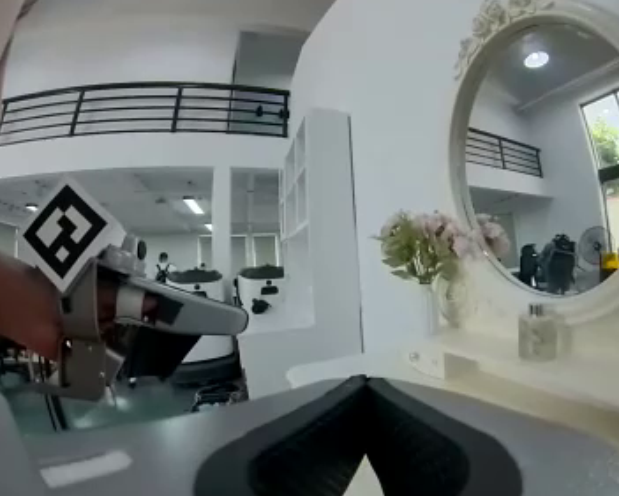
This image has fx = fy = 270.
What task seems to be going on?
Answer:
Handling items at a dressing table
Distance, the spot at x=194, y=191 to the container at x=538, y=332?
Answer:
about 15.7ft
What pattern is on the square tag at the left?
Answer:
It has a blocky black and white pattern, like a fiducial marker.
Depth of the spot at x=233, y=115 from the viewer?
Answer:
about 11.5ft
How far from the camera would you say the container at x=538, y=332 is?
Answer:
about 1.0ft
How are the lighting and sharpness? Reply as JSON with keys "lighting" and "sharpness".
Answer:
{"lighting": "bright", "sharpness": "slightly soft"}
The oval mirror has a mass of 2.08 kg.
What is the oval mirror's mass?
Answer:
The oval mirror's mass is 2.08 kg.
